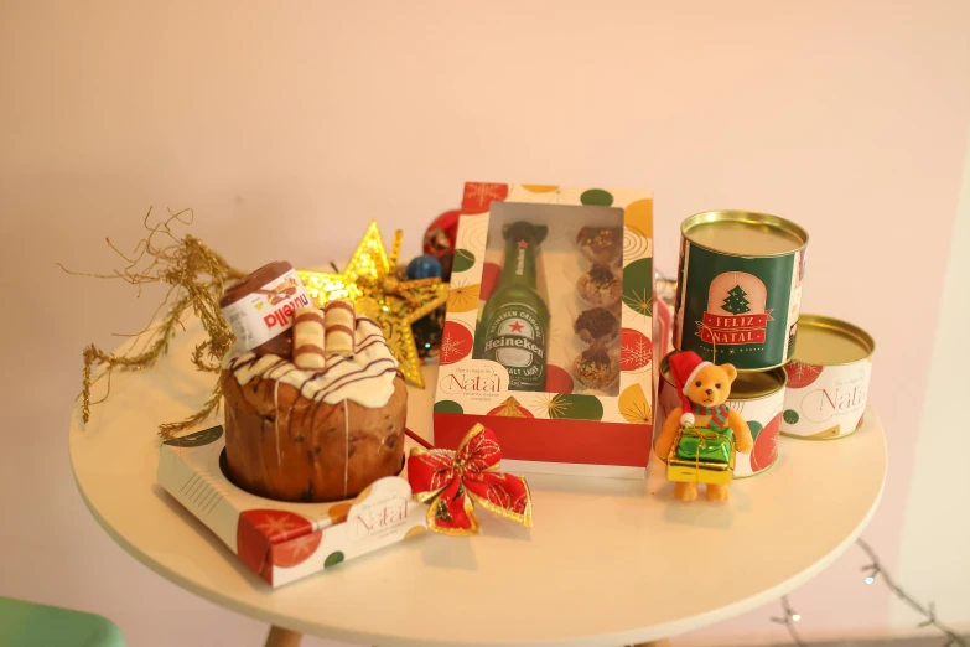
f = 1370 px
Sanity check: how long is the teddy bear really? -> 114 millimeters
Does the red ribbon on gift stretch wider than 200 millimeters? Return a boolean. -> False
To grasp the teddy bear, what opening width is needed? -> 56 millimeters
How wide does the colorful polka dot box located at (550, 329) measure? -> 176 millimeters
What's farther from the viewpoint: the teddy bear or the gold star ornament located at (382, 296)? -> The gold star ornament
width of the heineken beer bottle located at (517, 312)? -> 56 millimeters
